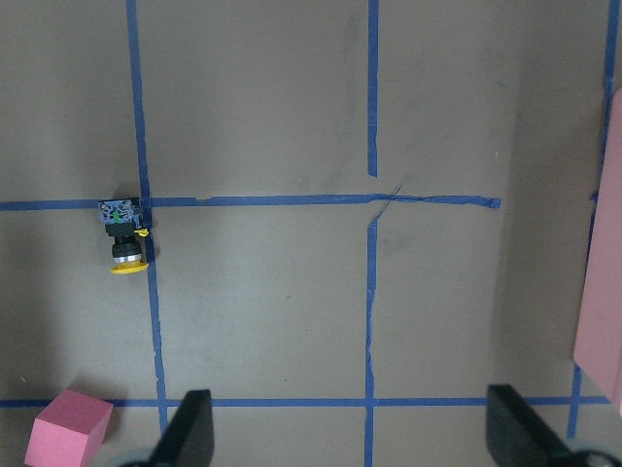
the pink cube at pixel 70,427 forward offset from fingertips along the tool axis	28.9 cm
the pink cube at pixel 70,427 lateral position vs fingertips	26.8 cm to the left
